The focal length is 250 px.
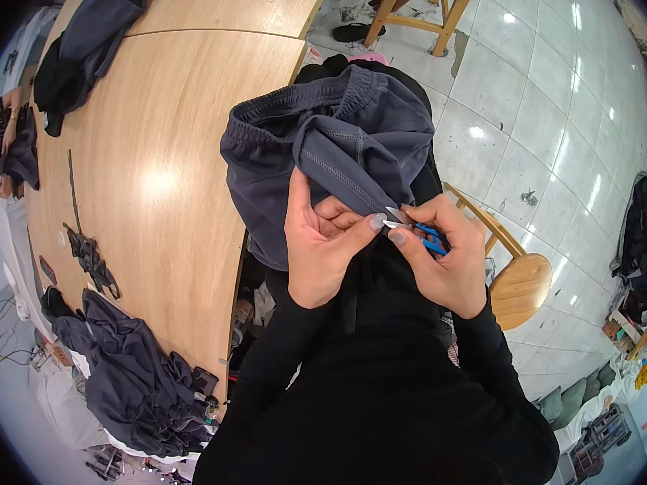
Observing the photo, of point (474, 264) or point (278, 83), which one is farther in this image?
point (278, 83)

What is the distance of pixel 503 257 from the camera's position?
132.1 centimetres

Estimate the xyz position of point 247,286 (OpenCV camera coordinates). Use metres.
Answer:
(-0.285, 0.164, 0.890)

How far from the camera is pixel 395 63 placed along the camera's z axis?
87.2cm

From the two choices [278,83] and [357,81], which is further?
[278,83]

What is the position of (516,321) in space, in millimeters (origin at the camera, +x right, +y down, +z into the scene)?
(651, 273, 624)

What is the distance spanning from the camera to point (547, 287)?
1.903 ft

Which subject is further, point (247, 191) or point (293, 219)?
point (247, 191)

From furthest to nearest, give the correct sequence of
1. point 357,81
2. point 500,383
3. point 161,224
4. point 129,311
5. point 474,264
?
point 129,311 → point 161,224 → point 500,383 → point 357,81 → point 474,264

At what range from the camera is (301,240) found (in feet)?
0.837

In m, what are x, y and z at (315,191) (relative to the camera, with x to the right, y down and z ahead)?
(-0.009, -0.055, 0.265)

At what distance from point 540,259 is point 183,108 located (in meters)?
0.971

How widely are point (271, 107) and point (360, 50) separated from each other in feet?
3.009

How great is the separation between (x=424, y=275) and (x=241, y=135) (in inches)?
10.18

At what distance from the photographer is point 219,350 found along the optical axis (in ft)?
1.738

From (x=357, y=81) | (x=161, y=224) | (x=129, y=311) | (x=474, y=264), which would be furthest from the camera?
(x=129, y=311)

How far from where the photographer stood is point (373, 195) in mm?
232

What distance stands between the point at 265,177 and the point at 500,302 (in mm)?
726

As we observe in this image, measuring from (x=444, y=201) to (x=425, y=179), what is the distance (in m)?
0.154

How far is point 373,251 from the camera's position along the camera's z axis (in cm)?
42.1

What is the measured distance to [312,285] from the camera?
10.02 inches

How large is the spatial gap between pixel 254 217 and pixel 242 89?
194 millimetres

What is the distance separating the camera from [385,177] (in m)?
0.273
